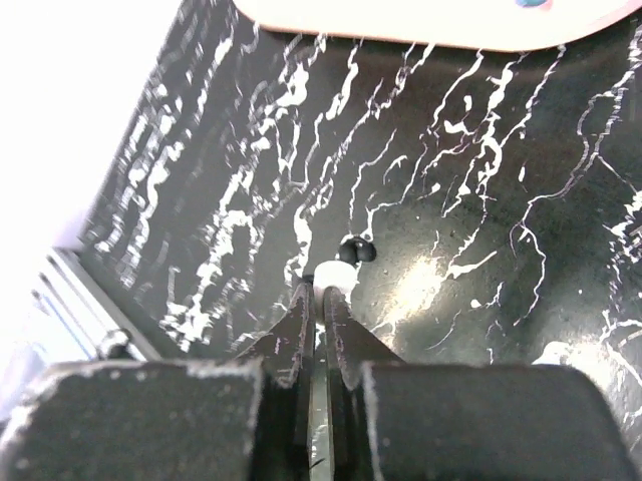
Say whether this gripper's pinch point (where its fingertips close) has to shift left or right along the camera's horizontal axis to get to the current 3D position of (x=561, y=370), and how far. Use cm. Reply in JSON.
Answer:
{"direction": "right", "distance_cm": 2.2}

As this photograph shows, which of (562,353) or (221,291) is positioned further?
(221,291)

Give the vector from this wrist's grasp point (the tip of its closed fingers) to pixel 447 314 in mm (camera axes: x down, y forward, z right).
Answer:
(31, 133, 90)

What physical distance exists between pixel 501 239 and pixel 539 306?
1.96 inches

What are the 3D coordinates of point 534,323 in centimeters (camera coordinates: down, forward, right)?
(5.1, 25.5, 13.7)

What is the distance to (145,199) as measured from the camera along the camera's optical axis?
0.47m

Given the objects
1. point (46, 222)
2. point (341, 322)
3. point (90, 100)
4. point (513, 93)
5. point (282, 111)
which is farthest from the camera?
point (46, 222)

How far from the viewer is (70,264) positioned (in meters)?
0.54

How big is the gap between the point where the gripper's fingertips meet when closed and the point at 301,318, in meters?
0.04

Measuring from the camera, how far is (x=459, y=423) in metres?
0.03

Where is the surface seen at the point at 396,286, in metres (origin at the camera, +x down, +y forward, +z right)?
(0.032, 0.303, 0.055)

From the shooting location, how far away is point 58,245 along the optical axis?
56.5 cm

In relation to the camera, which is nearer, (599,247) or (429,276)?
(599,247)

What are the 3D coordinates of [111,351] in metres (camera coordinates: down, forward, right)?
(0.123, 0.450, -0.246)

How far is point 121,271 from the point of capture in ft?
1.57

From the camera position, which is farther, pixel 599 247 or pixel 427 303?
pixel 427 303

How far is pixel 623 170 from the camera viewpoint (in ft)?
0.79

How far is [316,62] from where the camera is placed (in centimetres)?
37.0

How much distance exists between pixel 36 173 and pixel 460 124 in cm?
51.4

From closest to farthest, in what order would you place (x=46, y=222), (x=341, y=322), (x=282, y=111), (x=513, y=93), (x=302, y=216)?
(x=341, y=322) < (x=513, y=93) < (x=302, y=216) < (x=282, y=111) < (x=46, y=222)

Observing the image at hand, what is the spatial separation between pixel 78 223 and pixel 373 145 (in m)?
0.47

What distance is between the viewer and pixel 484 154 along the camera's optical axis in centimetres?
28.4

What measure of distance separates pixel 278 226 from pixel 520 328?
21.6 cm

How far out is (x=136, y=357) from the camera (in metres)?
0.43

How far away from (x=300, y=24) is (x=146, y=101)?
24.6cm

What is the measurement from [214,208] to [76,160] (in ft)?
0.84

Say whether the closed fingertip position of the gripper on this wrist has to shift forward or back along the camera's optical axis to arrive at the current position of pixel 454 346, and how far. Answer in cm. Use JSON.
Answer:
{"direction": "forward", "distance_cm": 12.8}
